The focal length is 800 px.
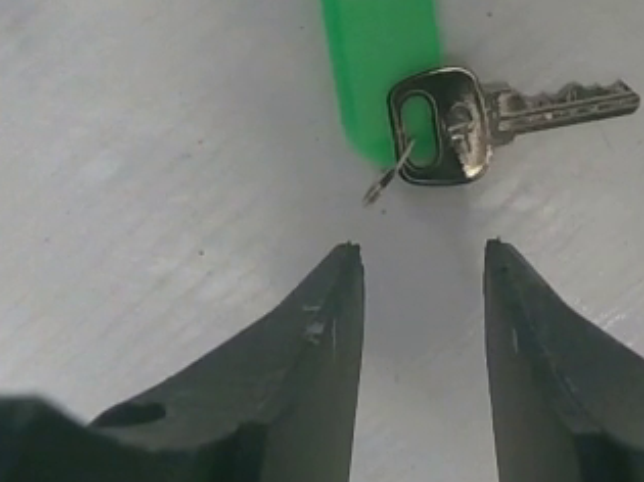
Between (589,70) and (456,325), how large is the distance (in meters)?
0.063

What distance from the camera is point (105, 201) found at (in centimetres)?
17.3

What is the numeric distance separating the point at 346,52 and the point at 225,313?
63 millimetres

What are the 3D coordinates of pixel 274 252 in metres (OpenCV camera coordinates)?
(-0.010, 0.002, 0.175)

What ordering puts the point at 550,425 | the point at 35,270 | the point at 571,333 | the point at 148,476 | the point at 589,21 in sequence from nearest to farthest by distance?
the point at 148,476 → the point at 550,425 → the point at 571,333 → the point at 589,21 → the point at 35,270

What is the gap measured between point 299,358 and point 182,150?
0.086m

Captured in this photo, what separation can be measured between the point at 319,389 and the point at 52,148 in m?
0.101

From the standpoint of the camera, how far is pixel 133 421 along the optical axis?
74 millimetres

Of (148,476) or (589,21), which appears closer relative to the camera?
(148,476)

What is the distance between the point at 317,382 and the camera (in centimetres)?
9.0

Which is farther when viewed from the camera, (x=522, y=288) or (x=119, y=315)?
(x=119, y=315)

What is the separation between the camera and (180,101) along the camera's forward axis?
0.543 ft

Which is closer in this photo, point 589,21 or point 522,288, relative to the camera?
point 522,288

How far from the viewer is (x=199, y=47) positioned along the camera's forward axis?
16.2cm

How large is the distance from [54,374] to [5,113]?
5.8cm

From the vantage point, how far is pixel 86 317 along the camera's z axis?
0.181 metres

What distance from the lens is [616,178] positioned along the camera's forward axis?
0.548ft

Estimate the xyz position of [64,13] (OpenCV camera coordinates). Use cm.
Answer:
(-5.0, -4.5, 16.1)

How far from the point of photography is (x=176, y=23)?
161 millimetres

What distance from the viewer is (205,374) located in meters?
0.090

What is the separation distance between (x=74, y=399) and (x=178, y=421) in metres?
0.123

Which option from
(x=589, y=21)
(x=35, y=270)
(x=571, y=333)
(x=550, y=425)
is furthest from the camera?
(x=35, y=270)

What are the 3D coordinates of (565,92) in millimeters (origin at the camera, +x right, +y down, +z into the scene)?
(51, -31, 161)
